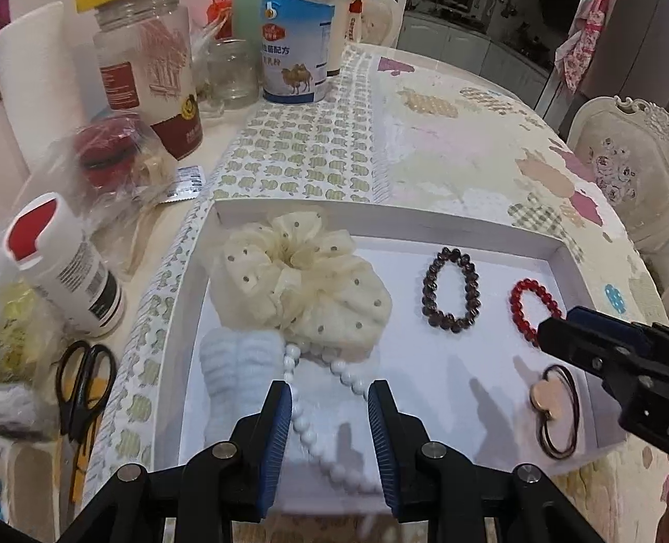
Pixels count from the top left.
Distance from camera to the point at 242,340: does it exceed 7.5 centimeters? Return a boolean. true
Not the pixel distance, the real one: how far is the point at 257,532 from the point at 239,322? 13 centimeters
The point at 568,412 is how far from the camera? 19 centimeters
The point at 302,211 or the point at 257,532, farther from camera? the point at 302,211
